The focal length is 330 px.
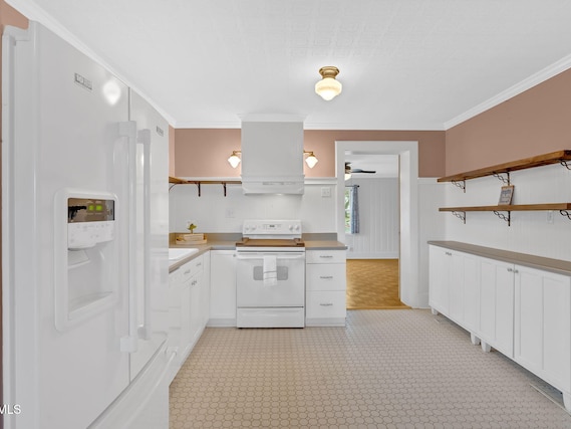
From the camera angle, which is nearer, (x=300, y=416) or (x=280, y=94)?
(x=300, y=416)

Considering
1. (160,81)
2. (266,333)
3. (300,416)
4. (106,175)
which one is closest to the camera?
(106,175)

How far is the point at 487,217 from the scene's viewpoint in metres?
3.47

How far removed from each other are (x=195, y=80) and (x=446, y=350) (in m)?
3.27

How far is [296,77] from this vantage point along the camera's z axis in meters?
2.87

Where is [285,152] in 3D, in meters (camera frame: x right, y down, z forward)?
(0.00, -0.71, 3.84)

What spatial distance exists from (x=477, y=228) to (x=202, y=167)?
3340mm

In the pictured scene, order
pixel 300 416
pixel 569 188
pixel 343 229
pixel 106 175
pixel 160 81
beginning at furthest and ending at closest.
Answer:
pixel 343 229
pixel 160 81
pixel 569 188
pixel 300 416
pixel 106 175

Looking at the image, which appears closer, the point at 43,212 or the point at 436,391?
the point at 43,212

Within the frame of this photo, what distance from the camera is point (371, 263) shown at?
7.92m

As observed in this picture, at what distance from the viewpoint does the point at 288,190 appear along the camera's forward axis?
3.86 metres

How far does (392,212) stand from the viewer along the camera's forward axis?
8720mm

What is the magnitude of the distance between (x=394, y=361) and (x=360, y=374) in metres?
0.40

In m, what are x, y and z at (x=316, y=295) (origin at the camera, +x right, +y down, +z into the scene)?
(0.34, 0.89, 3.65)

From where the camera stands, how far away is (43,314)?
804 mm

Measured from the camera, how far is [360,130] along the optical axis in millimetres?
4384

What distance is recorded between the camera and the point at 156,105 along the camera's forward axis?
3.63 metres

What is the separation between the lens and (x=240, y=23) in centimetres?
205

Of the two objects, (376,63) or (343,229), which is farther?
(343,229)

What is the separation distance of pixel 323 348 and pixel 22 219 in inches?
109

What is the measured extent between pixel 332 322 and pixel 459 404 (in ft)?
5.30

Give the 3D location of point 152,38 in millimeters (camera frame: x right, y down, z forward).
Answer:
(-878, -1157, 2215)

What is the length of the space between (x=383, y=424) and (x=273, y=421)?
0.65 m
